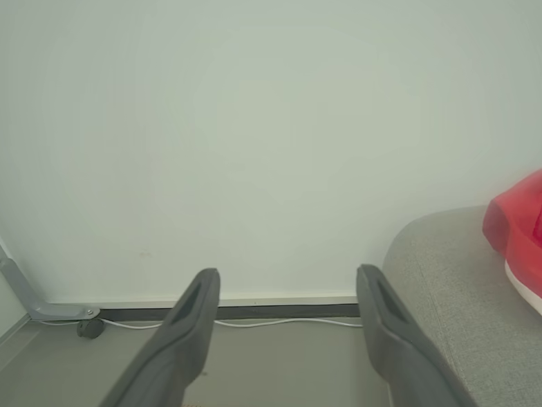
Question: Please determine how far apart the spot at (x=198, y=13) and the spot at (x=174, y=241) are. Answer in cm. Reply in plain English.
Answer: Measured point to point, the spot at (x=198, y=13) and the spot at (x=174, y=241) are 47.9 cm apart.

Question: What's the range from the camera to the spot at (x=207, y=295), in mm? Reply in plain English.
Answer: From the viewpoint of this photo, the spot at (x=207, y=295) is 99 mm away.

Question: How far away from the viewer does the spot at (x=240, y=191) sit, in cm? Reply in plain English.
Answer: From the viewpoint of this photo, the spot at (x=240, y=191) is 72.9 cm away.

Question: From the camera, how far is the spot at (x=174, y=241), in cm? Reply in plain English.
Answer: In camera coordinates, the spot at (x=174, y=241) has a depth of 81.6 cm.

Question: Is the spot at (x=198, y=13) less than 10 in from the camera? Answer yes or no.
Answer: No.

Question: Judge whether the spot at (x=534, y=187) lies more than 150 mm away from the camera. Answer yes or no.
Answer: Yes.

